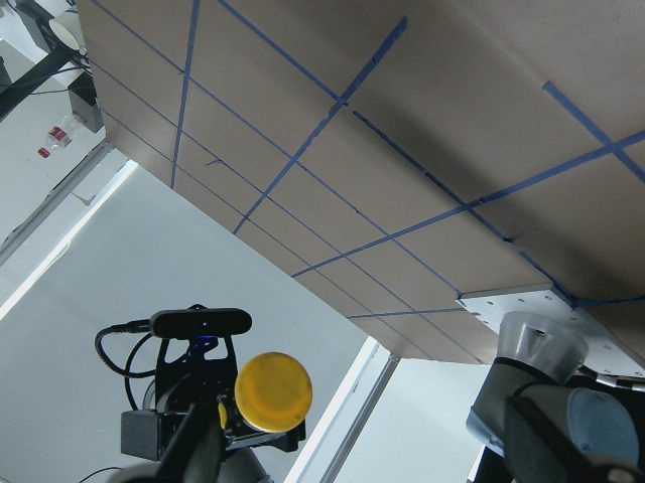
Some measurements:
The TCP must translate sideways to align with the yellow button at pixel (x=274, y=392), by 4 cm to the left.
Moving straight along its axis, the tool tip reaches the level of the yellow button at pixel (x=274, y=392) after 7 cm.
